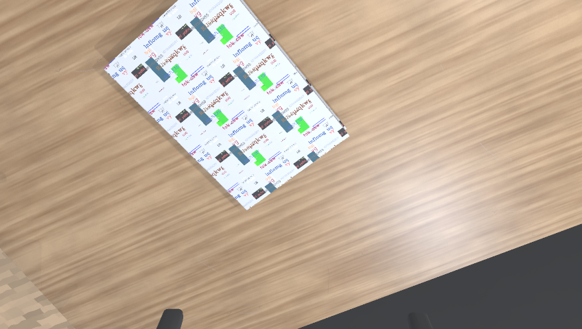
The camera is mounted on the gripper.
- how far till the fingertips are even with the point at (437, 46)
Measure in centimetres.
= 32.7
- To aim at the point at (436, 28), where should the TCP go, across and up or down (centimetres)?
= 13.0 right; 4.4 up
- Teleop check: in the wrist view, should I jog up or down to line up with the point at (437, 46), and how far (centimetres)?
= 2.7 up
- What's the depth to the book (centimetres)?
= 43.2
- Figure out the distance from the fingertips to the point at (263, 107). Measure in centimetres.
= 29.9
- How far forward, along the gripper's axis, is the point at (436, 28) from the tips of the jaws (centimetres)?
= 32.6
